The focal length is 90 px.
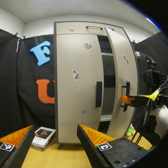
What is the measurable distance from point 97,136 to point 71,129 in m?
0.42

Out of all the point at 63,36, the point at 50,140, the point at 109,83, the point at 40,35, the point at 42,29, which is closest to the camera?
the point at 63,36

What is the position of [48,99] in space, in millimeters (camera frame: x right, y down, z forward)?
(-386, 191, 855)

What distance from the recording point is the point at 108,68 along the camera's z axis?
750 millimetres

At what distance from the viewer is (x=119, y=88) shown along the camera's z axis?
439 millimetres

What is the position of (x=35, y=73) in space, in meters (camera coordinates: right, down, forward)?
(-0.533, -0.145, 0.838)

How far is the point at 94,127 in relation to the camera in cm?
45.9

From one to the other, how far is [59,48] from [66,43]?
56mm

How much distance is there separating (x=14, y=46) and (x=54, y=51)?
2.337 ft

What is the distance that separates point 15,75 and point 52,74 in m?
0.42

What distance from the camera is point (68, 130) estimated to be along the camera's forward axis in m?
0.44

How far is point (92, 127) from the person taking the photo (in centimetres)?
45.7

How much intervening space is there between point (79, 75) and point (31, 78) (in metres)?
0.68

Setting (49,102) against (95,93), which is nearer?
(95,93)

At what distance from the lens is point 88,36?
44.0 cm

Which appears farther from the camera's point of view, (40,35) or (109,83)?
(40,35)

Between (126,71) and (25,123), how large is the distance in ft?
3.98

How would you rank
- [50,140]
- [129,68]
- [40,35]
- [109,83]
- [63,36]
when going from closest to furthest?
[63,36], [129,68], [50,140], [109,83], [40,35]

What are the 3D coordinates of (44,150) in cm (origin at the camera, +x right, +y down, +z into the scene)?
(-25.7, 59.5, 41.8)

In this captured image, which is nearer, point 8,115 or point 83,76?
point 83,76

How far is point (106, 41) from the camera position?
1.754 feet

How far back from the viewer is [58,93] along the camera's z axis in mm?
416

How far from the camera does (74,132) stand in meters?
0.44
